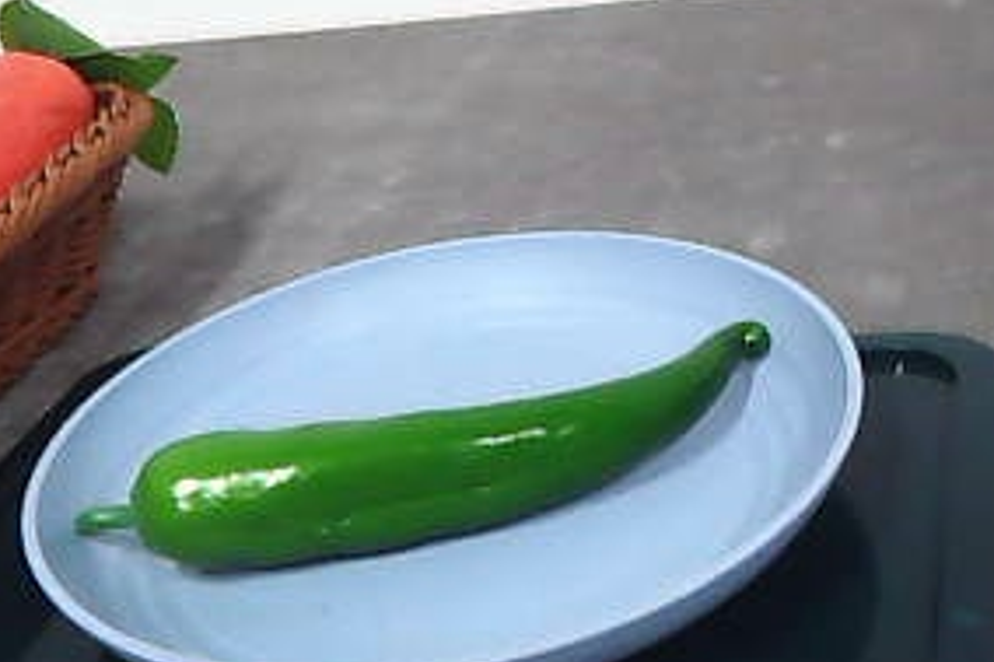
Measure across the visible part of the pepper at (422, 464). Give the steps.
Real size ≈ 15.2 cm
Edge pixels: (83, 535), (703, 407)
Size in pixels = √((703 - 83)² + (535 - 407)²) = 633 px
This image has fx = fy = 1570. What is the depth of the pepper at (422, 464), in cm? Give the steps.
Depth = focal length · real size / size in pixels = 1570 · 15.2 / 633 = 37.7 cm
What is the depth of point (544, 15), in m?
0.749
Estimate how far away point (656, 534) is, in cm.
36.3
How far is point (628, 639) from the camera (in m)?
0.304
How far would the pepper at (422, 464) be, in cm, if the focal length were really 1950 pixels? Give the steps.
Depth = focal length · real size / size in pixels = 1950 · 15.2 / 633 = 46.8 cm
